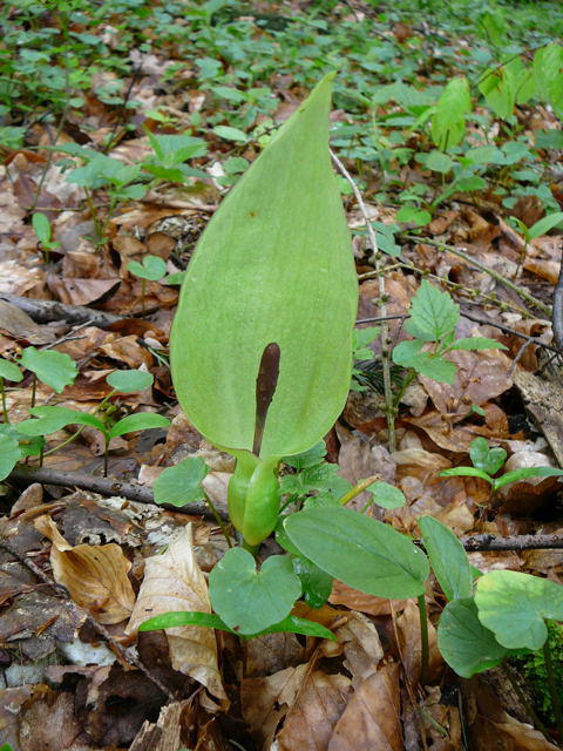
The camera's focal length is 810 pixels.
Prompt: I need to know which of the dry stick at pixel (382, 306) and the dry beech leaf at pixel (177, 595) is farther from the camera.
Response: the dry stick

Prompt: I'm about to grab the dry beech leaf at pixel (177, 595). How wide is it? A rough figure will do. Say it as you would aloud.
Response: thirty-eight millimetres

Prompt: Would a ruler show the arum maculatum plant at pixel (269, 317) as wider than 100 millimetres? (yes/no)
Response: no

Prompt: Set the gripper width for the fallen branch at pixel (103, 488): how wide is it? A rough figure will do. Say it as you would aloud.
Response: eight millimetres

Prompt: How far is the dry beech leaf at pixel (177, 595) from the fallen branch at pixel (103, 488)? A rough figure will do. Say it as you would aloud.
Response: eighty millimetres

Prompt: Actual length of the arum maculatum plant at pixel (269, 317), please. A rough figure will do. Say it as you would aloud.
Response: one hundred eighty-six millimetres

